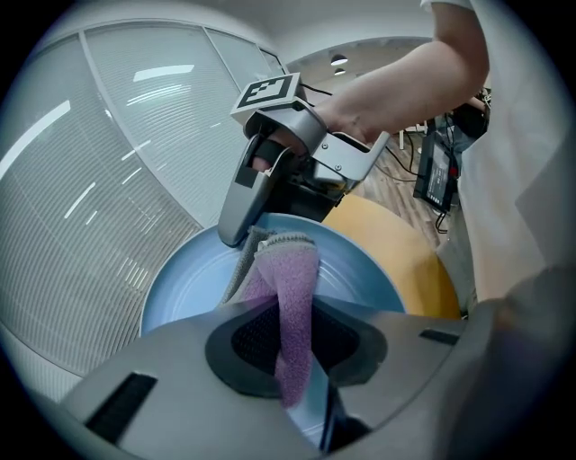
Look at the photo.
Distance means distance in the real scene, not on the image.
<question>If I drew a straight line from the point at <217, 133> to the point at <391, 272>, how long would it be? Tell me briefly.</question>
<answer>Straight line: 46.7 in.</answer>
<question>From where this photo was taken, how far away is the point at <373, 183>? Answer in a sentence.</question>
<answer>Its depth is about 59.1 in.</answer>
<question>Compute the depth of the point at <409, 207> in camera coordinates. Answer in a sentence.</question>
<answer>The point at <409, 207> sits about 43.0 in away.</answer>
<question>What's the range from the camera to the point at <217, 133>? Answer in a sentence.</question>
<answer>It's about 30.7 in away.</answer>
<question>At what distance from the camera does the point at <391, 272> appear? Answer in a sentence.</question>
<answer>It's about 9.0 in away.</answer>
